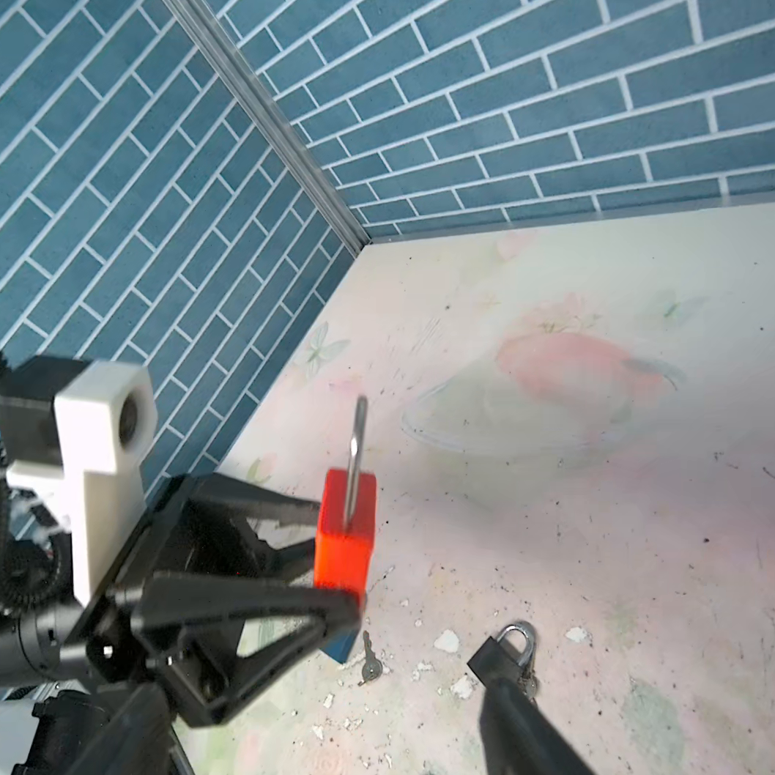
In the left-right direction, the black padlock at pixel x=498, y=662 is displaced from the claw by 0.138 meters right.
The approach depth from the fingertips to the black padlock at pixel x=498, y=662 is about 0.193 meters.
